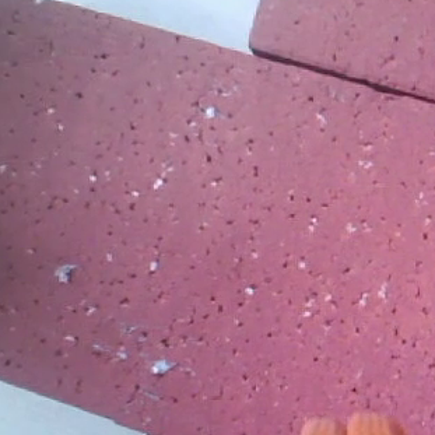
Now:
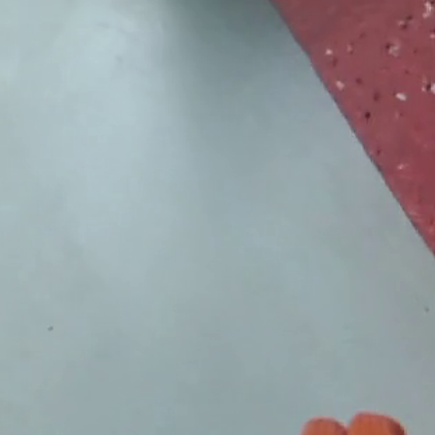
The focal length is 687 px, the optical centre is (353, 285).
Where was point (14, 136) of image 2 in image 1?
out of view
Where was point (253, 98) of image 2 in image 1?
out of view
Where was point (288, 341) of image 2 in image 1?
out of view
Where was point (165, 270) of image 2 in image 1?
out of view
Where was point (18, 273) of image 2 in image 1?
out of view
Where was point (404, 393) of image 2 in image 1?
out of view
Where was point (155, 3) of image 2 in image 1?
out of view
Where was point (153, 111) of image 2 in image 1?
out of view
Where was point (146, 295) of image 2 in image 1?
out of view
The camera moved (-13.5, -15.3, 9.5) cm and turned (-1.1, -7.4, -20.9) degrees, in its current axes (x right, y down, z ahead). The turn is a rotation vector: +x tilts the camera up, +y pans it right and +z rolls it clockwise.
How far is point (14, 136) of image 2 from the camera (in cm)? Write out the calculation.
Same point in image 1: out of view, so can't triangulate
Depth ≈ 23.0 cm
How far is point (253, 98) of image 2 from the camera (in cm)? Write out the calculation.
Same point in image 1: out of view, so can't triangulate
Depth ≈ 21.5 cm
